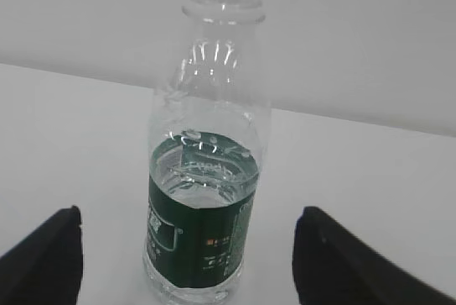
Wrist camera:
Along the line the hand is pointing, how far ahead of the fingertips does the bottle at pixel (209, 128) lie?
6.8 centimetres
So is the bottle at pixel (209, 128) left of the fingers, or right of them?
Right
